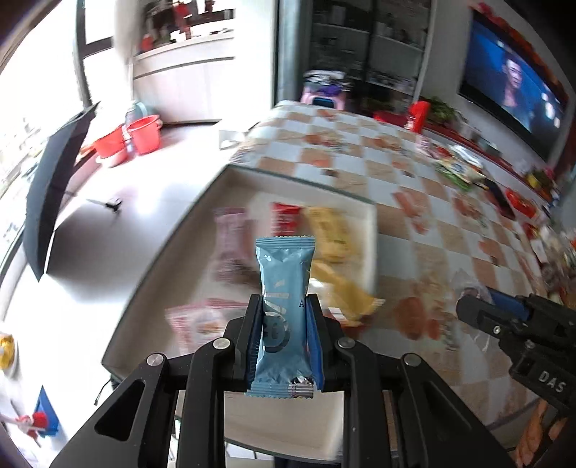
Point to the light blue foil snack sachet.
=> [285, 273]
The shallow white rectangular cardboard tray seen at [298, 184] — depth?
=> 283 millimeters
